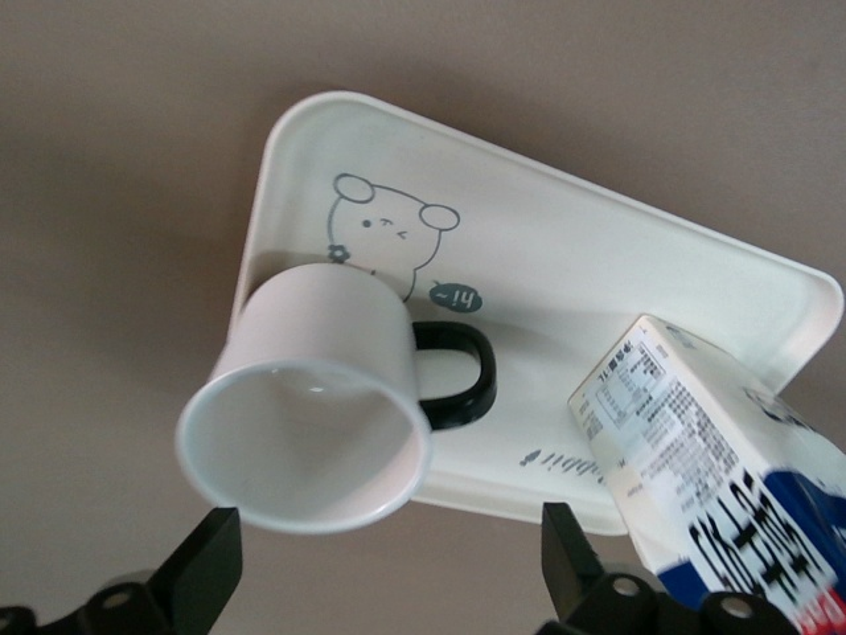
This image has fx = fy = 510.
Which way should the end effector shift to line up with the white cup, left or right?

left

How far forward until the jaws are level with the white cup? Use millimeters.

113

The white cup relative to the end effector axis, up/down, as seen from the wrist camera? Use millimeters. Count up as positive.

5

